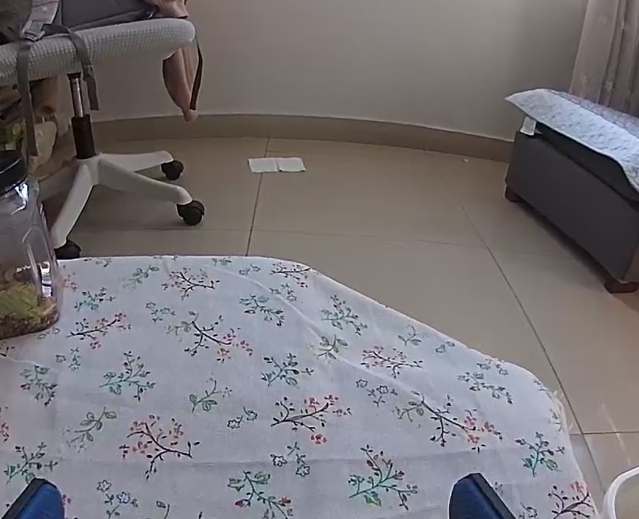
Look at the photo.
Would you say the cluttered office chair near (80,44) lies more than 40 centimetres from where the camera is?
Yes
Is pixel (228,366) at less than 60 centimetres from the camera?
Yes
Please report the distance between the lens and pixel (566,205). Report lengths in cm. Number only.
122.2
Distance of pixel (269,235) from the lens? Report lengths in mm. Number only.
1139
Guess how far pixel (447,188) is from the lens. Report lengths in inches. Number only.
59.5
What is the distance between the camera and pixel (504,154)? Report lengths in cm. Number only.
184.6
